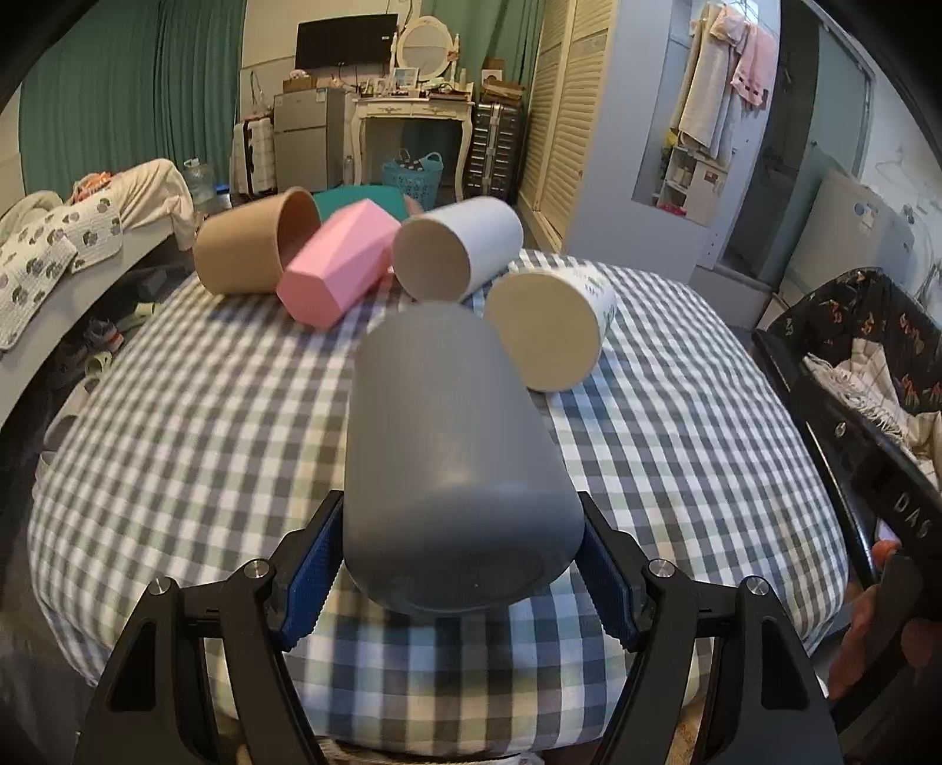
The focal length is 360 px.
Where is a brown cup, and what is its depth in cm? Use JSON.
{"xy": [254, 247], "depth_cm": 20.9}
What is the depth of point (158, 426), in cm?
16.2
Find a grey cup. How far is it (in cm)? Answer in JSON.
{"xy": [454, 465], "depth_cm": 8.2}
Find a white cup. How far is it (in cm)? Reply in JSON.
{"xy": [457, 253], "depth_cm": 22.4}
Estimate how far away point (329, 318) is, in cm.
22.7
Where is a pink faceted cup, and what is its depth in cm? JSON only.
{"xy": [336, 270], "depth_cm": 21.1}
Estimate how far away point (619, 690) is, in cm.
9.7
